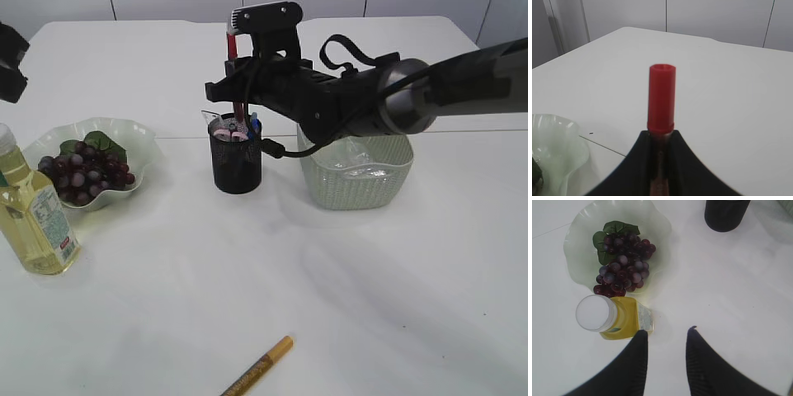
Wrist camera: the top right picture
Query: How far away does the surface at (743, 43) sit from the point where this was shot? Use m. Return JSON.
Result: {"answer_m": 0.868}
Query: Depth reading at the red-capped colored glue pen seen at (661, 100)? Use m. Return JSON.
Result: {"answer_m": 0.102}
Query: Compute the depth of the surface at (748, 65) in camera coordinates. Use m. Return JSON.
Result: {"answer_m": 0.632}
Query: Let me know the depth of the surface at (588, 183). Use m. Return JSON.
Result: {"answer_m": 0.322}
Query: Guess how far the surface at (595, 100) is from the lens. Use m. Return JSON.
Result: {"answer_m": 0.503}
